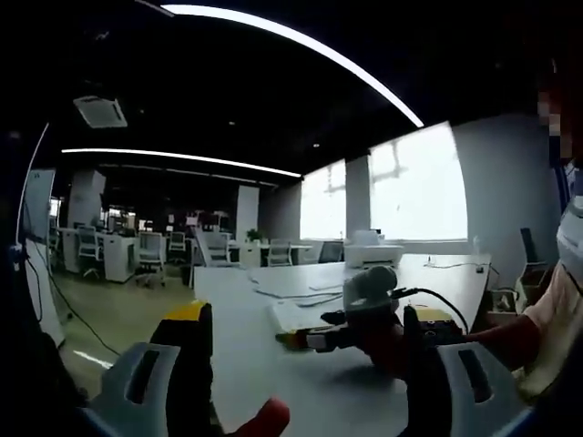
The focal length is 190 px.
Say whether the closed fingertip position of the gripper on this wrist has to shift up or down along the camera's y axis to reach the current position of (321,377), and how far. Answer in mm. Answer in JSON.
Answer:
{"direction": "down", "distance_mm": 179}

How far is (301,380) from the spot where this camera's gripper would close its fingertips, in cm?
19.2

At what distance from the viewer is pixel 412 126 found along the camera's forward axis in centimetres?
261.9

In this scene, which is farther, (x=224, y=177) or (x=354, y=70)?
(x=224, y=177)

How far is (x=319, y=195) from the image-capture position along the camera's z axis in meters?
4.723

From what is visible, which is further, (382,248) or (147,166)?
(147,166)

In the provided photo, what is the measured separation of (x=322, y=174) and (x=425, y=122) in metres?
2.783

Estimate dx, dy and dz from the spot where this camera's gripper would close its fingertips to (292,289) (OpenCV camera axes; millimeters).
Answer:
(-43, 234, 599)

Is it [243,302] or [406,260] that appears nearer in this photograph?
[243,302]

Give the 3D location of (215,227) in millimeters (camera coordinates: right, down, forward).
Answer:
(-2681, 261, 5325)

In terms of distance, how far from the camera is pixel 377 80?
61.72 inches

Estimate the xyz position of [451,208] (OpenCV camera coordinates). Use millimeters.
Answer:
(2108, -150, 2152)

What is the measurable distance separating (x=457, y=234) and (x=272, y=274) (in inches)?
99.82

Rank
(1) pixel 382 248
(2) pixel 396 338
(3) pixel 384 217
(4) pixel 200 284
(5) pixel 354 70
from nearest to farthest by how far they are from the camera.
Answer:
(2) pixel 396 338 → (4) pixel 200 284 → (1) pixel 382 248 → (5) pixel 354 70 → (3) pixel 384 217

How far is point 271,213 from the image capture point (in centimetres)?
627.2

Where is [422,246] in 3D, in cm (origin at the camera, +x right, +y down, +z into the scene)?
(178.6, 42.1, 248.9)

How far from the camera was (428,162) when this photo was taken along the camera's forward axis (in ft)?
8.111

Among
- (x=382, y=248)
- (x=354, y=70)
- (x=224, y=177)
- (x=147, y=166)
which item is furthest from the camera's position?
(x=224, y=177)

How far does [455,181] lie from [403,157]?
103.9 cm

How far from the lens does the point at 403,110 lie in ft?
6.550

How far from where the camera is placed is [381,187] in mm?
3243

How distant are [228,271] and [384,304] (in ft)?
3.153

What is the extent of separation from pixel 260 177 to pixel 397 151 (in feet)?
13.067

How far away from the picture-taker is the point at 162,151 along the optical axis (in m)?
3.012

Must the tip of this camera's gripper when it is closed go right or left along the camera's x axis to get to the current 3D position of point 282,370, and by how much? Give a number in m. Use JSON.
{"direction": "left", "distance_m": 0.030}

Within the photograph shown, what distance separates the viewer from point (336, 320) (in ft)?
1.053

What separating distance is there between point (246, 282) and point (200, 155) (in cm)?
377.2
